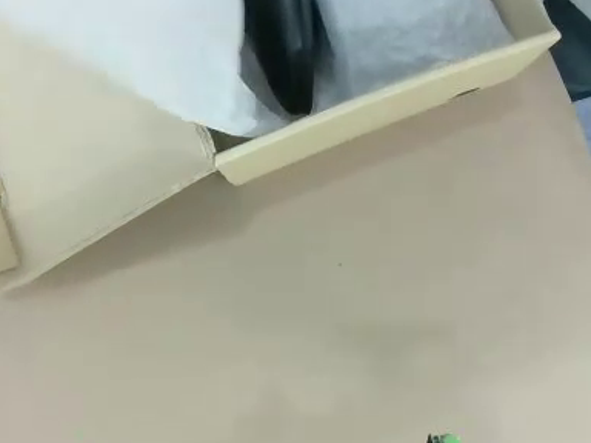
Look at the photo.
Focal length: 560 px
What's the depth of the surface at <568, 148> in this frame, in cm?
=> 40.1 centimeters
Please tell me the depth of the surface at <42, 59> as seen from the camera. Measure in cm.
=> 40.1 centimeters
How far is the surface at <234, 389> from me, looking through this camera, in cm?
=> 39.5 centimeters
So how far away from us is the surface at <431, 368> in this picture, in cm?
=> 39.6 centimeters
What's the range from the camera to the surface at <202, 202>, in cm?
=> 39.8 centimeters
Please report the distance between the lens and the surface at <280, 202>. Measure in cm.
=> 39.8 centimeters
